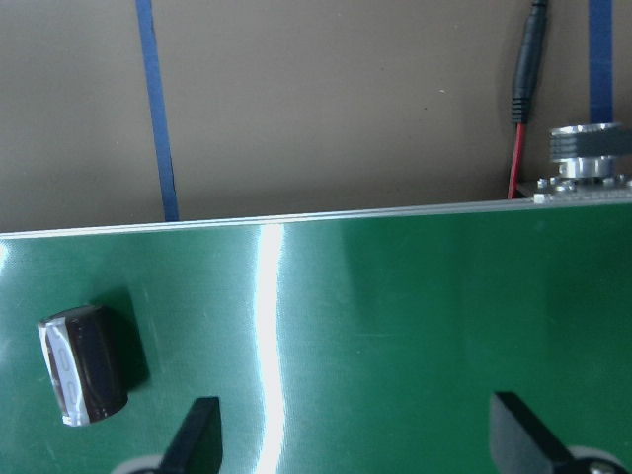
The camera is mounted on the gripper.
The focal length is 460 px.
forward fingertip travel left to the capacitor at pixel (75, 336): 6.2 centimetres
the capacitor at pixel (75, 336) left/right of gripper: left
